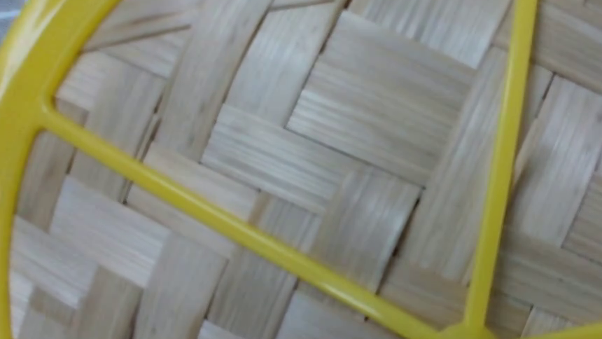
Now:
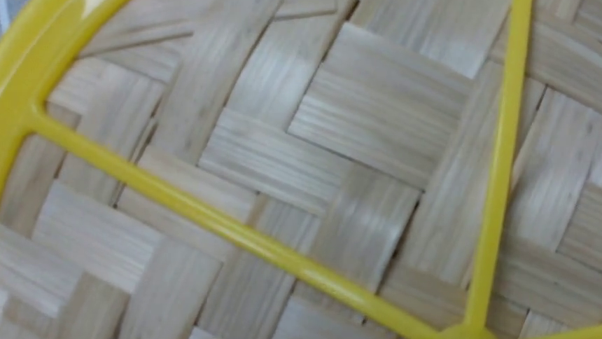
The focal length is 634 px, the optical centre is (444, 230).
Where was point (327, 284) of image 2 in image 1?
moved
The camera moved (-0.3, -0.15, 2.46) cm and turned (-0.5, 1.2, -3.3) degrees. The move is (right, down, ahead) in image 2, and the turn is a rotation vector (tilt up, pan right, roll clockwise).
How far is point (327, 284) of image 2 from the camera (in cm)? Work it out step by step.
Match in image 1: it moved, so can't triangulate
Estimated depth ≈ 11.8 cm
